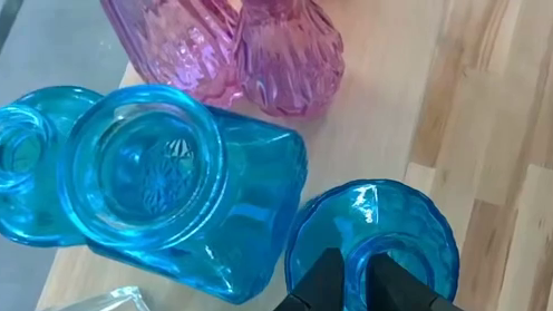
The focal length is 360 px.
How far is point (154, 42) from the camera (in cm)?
17.5
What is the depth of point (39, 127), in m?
0.135
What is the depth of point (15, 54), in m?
1.377
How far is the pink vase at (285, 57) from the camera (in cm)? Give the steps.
Real size ≈ 5.3 cm
Edge pixels: (236, 57), (341, 57)
Apparent size = 341 - 236 = 105 px
Distance = focal length · real size / apparent size = 360 · 5.3 / 105 = 18.2 cm
